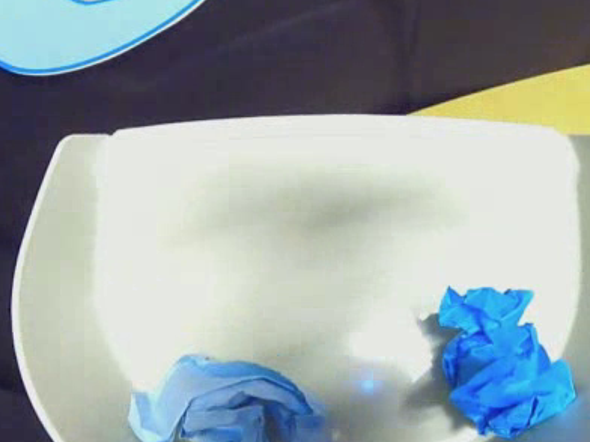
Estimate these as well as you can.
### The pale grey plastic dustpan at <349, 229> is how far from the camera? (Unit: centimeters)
15 centimeters

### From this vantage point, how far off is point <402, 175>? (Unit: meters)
0.15 meters

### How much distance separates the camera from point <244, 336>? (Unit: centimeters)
14 centimeters

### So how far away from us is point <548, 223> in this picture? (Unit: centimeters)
15 centimeters

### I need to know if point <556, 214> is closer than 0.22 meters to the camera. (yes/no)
yes

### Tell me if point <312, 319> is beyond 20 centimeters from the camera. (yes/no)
no

